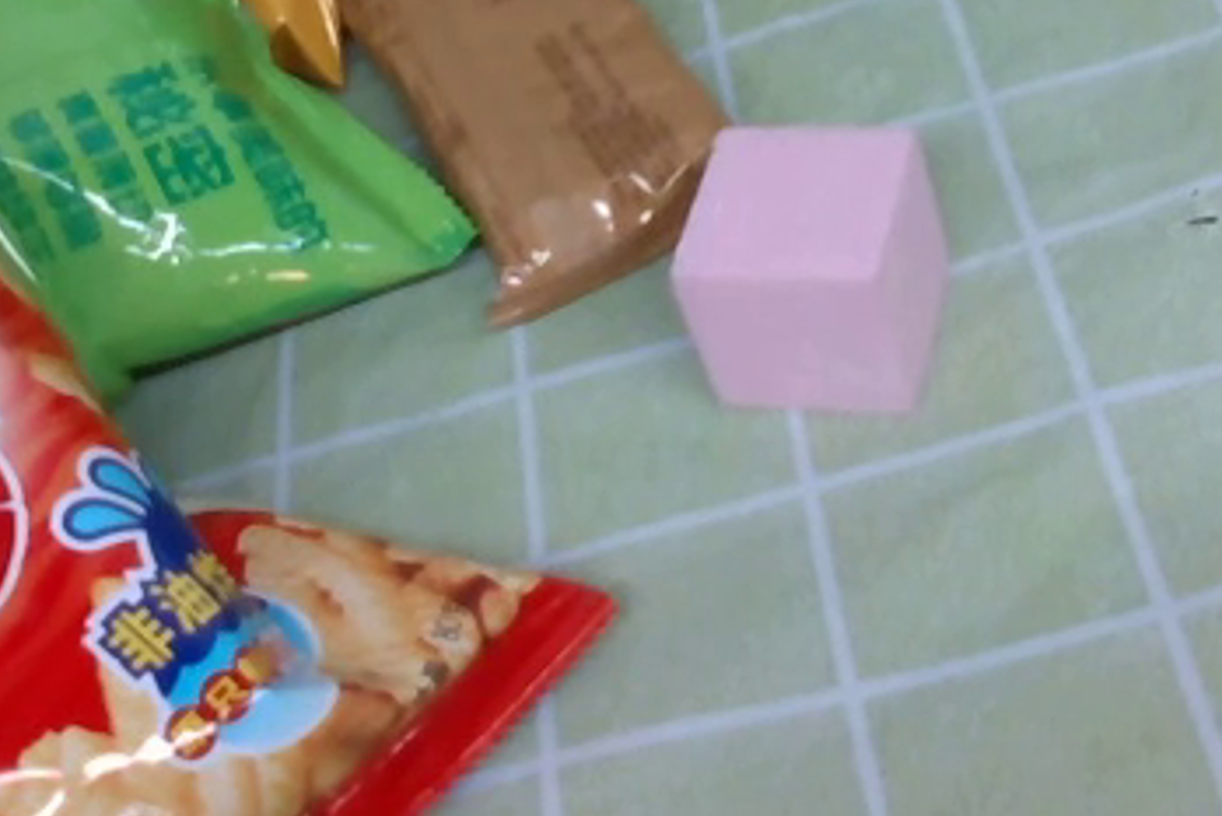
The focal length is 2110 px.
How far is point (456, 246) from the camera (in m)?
0.431
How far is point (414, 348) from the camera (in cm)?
42.3
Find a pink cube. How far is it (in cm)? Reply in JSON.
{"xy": [814, 264], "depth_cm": 35.6}
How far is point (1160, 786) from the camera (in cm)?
30.9
